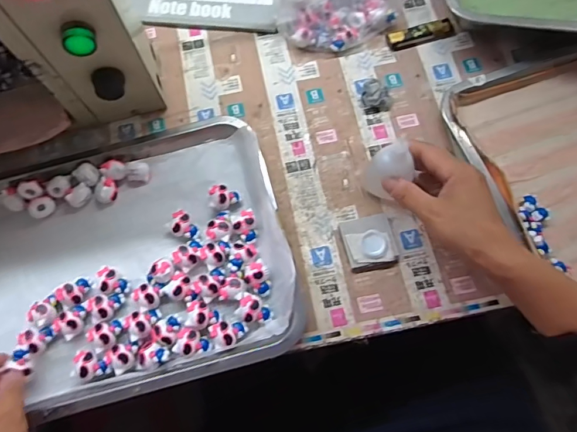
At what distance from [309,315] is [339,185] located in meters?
0.143

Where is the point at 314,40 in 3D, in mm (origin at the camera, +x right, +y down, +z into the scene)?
(32, -213, 507)

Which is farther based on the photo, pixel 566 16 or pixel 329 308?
pixel 566 16

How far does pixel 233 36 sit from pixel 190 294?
0.325 meters

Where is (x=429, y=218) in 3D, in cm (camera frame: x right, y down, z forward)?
(12.6, 0.2, 38.5)

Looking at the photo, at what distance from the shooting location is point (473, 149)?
0.457m

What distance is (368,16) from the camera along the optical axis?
0.509 meters

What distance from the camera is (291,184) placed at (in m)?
0.468

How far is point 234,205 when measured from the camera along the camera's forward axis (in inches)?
17.64

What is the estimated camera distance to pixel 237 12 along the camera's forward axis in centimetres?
52.5

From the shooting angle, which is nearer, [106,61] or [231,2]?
[106,61]

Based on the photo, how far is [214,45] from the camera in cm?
52.0

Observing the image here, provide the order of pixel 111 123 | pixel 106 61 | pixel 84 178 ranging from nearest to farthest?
pixel 106 61 < pixel 84 178 < pixel 111 123

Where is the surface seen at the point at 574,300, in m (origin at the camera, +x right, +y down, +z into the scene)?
(0.225, 0.066, 0.349)

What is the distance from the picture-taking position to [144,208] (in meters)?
0.448

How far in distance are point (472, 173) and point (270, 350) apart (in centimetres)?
24.2

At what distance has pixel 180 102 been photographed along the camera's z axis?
49.6 cm

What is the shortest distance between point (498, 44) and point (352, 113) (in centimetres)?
20.0

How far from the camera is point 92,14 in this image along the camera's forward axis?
34.4 cm

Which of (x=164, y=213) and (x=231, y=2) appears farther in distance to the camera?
(x=231, y=2)

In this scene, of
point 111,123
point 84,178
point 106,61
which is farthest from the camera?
point 111,123

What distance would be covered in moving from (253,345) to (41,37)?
333mm

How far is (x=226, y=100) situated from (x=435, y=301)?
1.045ft
